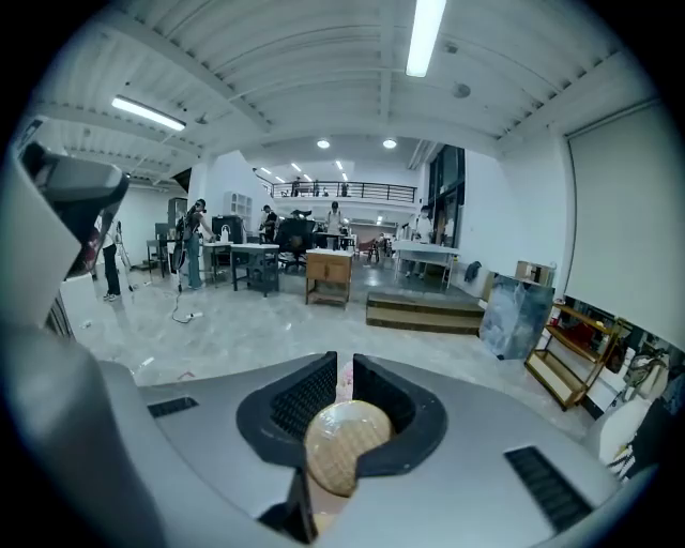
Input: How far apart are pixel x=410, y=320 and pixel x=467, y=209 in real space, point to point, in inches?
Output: Around 118.0 inches, point to point.
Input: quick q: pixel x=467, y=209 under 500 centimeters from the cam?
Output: yes
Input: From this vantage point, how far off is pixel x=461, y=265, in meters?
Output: The camera is 2.771 meters from pixel x=461, y=265.
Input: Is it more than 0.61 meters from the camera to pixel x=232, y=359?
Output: yes
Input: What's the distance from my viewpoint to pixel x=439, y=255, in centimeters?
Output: Somewhere near 295.2 centimeters.
